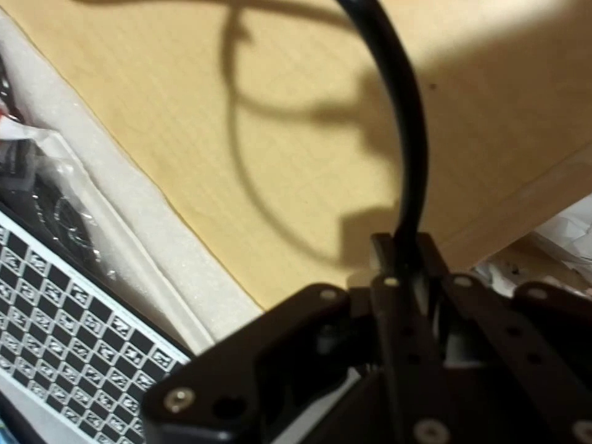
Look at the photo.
Depth-wise, which is further back, pixel (x=324, y=95) or pixel (x=106, y=32)?
=> pixel (x=106, y=32)
Depth-wise, which is further back, pixel (x=41, y=171) or pixel (x=322, y=105)?
=> pixel (x=41, y=171)
Depth-wise, which is further back, pixel (x=509, y=137) or pixel (x=12, y=284)?
=> pixel (x=12, y=284)
Would you say pixel (x=65, y=365) lies more than 90 cm from where the camera is?
=> No.
How much is the distance from pixel (x=41, y=171) to pixel (x=509, y=137), in cm? Roughly is fine.
=> 33
How far are pixel (x=65, y=365) and pixel (x=106, y=32) from each other, in cm? Roughly is fine.
=> 28
